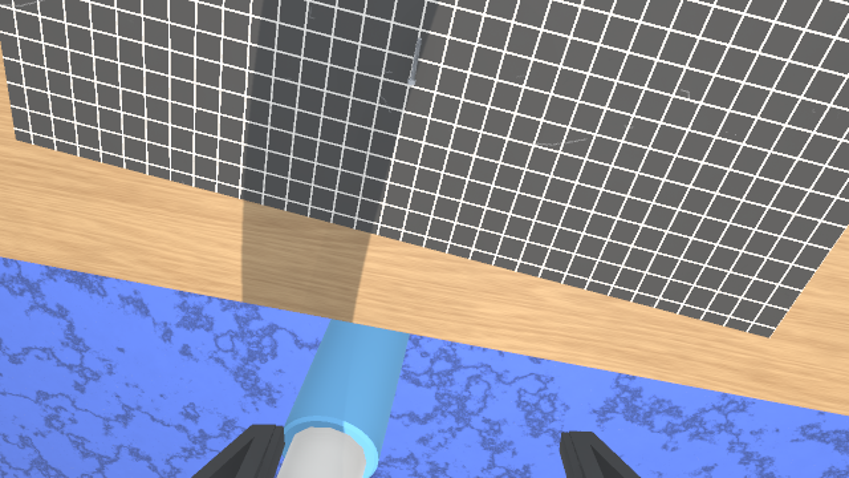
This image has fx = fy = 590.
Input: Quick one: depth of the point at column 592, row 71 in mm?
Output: 347 millimeters.
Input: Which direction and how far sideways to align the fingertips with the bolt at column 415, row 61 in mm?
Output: Left 8 millimeters.
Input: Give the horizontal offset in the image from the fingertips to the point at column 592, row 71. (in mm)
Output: Right 95 millimeters.
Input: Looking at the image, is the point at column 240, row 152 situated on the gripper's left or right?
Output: Left.
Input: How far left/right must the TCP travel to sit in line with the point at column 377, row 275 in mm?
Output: Left 38 millimeters.
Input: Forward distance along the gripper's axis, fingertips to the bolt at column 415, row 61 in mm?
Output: 287 millimeters.
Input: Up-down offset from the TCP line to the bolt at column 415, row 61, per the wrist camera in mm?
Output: Up 35 millimeters.
